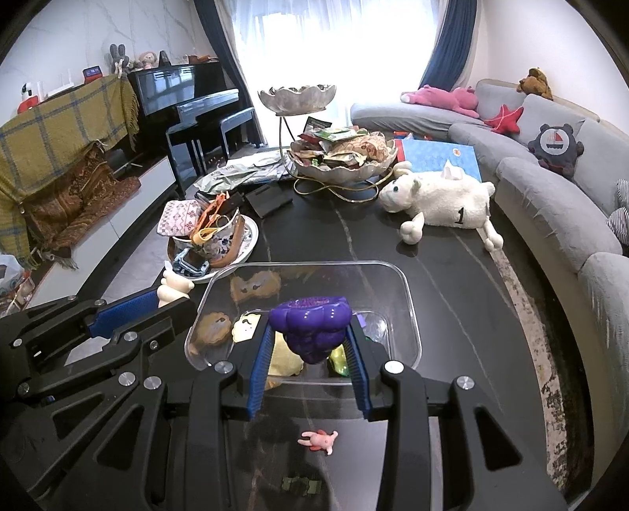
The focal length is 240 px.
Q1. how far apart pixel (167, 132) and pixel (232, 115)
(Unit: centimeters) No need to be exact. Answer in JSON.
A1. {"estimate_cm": 72}

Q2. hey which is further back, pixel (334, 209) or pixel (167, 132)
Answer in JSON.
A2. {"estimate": "pixel (167, 132)"}

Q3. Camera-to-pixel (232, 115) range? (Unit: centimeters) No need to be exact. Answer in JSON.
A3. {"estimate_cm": 184}

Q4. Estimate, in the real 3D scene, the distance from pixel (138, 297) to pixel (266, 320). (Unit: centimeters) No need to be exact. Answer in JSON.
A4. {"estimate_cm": 8}

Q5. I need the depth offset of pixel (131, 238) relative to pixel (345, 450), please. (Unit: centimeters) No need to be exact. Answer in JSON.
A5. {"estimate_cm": 101}

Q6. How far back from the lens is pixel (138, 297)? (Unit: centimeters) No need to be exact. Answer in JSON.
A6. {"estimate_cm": 11}

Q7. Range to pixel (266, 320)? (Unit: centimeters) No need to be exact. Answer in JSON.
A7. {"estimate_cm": 11}

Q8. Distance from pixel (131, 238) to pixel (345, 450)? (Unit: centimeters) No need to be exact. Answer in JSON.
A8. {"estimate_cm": 160}

